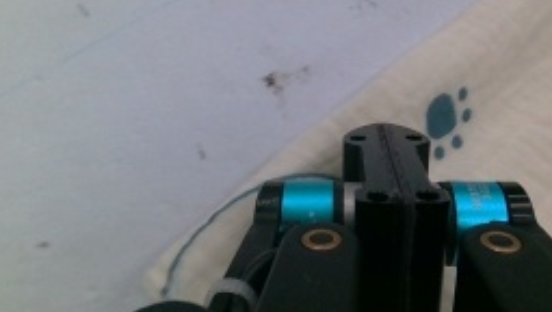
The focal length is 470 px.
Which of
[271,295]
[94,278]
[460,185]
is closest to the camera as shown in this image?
[271,295]

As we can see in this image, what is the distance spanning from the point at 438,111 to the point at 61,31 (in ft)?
0.344

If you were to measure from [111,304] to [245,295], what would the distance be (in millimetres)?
48

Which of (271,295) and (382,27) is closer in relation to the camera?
(271,295)

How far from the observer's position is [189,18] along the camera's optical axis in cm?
13.8

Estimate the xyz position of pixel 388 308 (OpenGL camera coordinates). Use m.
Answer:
(0.019, -0.026, -0.079)

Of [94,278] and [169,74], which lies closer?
[94,278]

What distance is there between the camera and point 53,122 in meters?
0.123

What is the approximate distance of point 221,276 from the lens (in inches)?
4.16

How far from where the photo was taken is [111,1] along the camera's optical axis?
0.140 metres

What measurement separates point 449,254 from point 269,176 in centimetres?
5.1

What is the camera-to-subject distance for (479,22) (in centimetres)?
13.8

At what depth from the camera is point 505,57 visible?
132 mm

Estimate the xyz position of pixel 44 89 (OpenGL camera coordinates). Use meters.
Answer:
(-0.058, 0.017, -0.127)

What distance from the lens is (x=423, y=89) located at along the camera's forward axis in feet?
0.416

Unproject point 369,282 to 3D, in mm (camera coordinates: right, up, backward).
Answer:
(16, -21, -78)

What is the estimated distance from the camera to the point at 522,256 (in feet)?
0.208

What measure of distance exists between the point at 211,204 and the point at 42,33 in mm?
69

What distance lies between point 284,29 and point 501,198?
82 millimetres

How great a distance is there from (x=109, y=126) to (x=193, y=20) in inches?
1.53

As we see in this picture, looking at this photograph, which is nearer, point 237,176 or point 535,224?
point 535,224

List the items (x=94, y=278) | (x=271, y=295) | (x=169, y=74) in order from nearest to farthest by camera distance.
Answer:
(x=271, y=295) < (x=94, y=278) < (x=169, y=74)

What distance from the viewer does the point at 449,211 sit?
7.4 cm
